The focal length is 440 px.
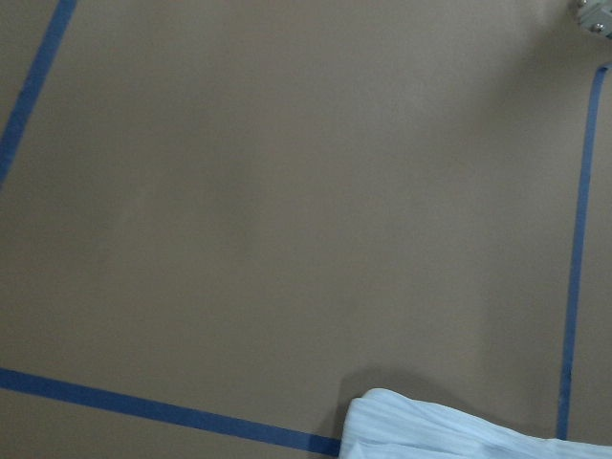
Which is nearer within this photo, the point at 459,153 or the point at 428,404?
the point at 428,404

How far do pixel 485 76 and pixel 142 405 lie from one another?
0.344 metres

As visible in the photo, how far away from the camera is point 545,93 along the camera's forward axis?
372mm

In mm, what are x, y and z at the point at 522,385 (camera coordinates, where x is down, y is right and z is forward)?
(110, 155, 318)

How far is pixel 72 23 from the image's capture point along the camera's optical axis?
0.280 m

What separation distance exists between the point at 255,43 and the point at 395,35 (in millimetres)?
111

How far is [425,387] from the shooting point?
299 millimetres

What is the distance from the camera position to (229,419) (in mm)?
265

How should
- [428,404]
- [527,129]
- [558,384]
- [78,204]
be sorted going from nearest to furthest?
[78,204] → [428,404] → [558,384] → [527,129]

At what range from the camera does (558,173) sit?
0.360 metres

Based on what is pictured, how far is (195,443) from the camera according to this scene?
0.846 ft

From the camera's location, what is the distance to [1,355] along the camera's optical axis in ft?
0.789

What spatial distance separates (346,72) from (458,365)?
0.735 ft

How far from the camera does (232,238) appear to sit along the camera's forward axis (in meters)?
0.284

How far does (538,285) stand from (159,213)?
0.916 ft

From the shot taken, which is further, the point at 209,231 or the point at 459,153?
the point at 459,153

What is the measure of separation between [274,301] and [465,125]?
0.200 metres

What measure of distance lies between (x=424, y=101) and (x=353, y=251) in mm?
131

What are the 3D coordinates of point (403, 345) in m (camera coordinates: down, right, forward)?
(0.076, 0.065, 0.300)

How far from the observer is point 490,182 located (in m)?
0.341

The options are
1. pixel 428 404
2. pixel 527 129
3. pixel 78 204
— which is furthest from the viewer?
pixel 527 129

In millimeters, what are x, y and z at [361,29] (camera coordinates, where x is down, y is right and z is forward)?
(-154, 42, 336)

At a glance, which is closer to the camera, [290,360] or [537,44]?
[290,360]
